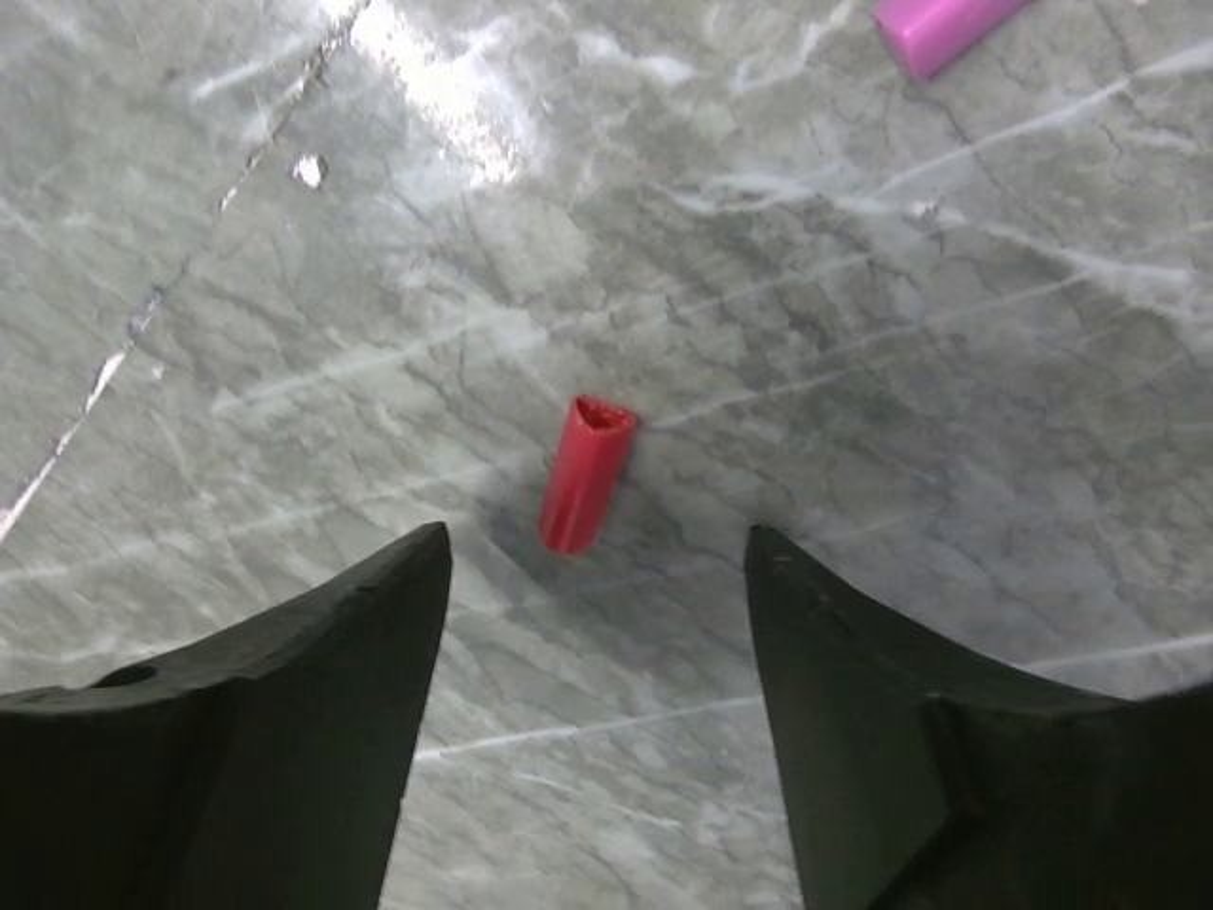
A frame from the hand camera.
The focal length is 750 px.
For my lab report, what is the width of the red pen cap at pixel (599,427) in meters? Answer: 0.012 meters
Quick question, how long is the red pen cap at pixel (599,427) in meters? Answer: 0.031 meters
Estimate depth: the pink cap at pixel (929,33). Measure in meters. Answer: 0.098 meters
